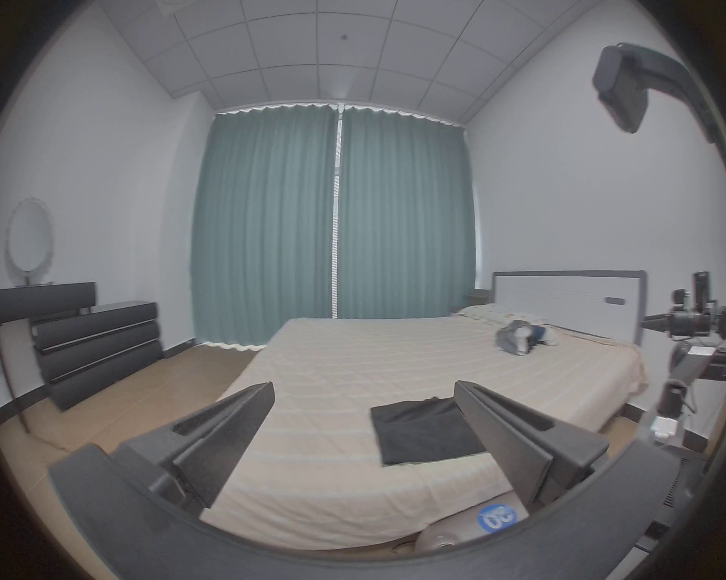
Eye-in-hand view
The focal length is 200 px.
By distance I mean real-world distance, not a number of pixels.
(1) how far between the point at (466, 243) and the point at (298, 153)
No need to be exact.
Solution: Roughly 2.16 meters.
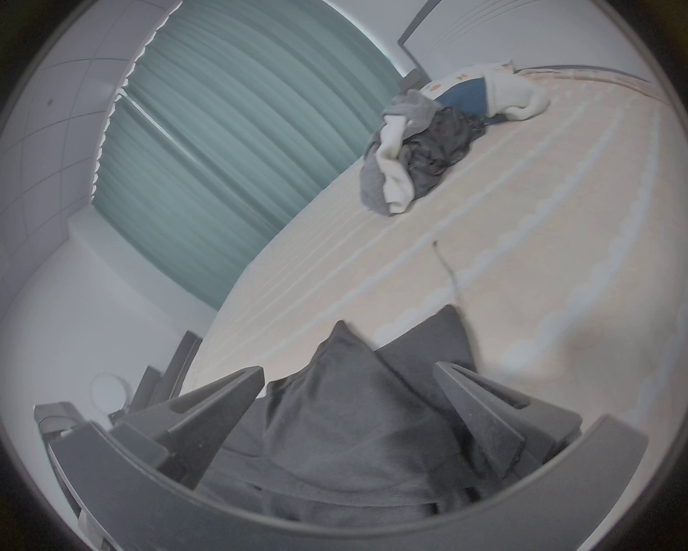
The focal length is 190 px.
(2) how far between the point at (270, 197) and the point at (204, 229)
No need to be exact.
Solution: Roughly 0.82 meters.
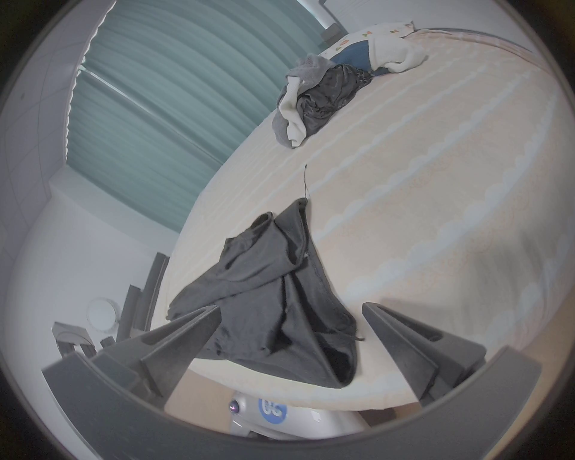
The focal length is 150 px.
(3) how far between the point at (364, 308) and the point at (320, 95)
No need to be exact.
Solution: Roughly 0.38 meters.
